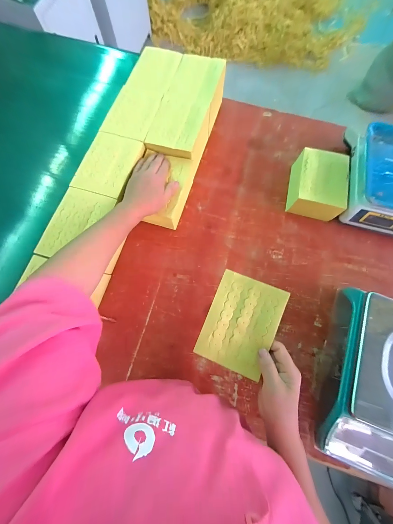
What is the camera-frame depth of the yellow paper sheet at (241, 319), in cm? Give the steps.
Opposite edges: (258, 281), (225, 367)
Actual size across the line of sight ≈ 16.4 cm
Apparent size = sqrt((258 - 225)^2 + (367 - 281)^2) = 92 px
Focal length ≈ 200 px
Distance = focal length * actual size / apparent size = 200 * 16.4 / 92 = 35.7 cm
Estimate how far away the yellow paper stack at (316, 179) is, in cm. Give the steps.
Opposite edges: (316, 149), (317, 219)
Actual size across the line of sight ≈ 18.9 cm
Apparent size = sqrt((317 - 316)^2 + (219 - 149)^2) = 70 px
Distance = focal length * actual size / apparent size = 200 * 18.9 / 70 = 54.0 cm
